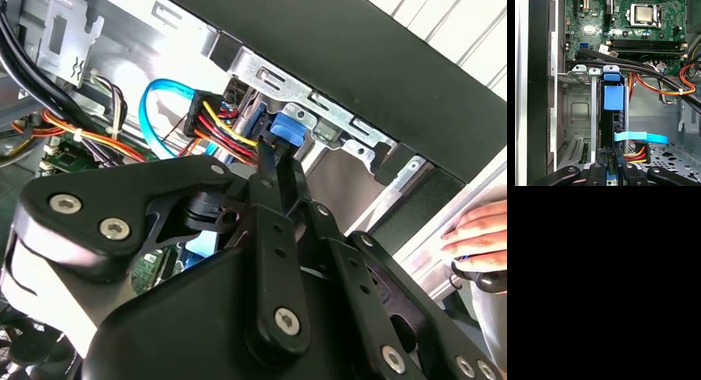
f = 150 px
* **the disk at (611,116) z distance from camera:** 17.0 cm
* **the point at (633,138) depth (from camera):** 15.9 cm
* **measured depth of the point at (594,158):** 16.5 cm
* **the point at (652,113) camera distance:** 33.1 cm
